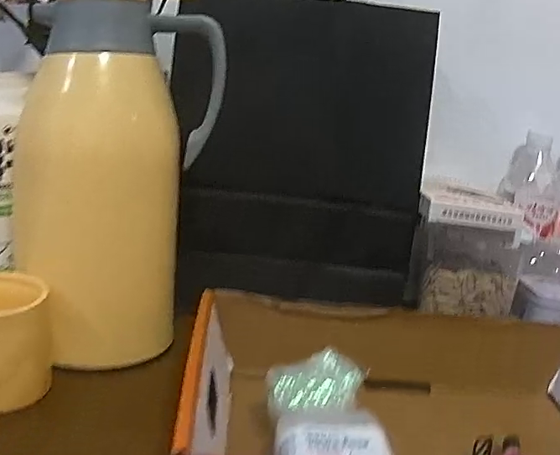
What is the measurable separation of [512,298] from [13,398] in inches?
20.74

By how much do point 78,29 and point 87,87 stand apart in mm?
49

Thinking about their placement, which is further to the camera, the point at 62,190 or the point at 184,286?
the point at 184,286

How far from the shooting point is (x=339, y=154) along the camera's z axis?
607mm

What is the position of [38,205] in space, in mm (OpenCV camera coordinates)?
(-183, -21, 454)

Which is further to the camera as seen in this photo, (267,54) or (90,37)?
(267,54)

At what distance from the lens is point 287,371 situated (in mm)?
402

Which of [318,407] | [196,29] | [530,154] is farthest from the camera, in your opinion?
[530,154]

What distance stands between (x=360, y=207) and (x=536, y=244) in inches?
9.32

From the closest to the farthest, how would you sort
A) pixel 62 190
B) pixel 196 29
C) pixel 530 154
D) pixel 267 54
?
pixel 62 190 < pixel 196 29 < pixel 267 54 < pixel 530 154

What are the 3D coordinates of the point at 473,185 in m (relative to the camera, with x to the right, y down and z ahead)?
(0.232, -0.055, 0.732)

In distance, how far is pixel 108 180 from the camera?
45.6cm

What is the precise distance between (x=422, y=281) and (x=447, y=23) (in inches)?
11.97

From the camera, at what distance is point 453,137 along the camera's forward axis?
71.8 cm

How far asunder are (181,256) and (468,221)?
0.28 metres

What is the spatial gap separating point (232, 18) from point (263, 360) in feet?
1.07

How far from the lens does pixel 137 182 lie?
471 mm

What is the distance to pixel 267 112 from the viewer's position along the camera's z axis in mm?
602

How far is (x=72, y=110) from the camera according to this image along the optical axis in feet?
1.46

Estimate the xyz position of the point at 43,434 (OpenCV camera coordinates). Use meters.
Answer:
(-0.159, 0.136, 0.383)

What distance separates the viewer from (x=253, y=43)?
591mm

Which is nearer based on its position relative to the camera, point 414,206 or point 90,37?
point 90,37

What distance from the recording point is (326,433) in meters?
0.34
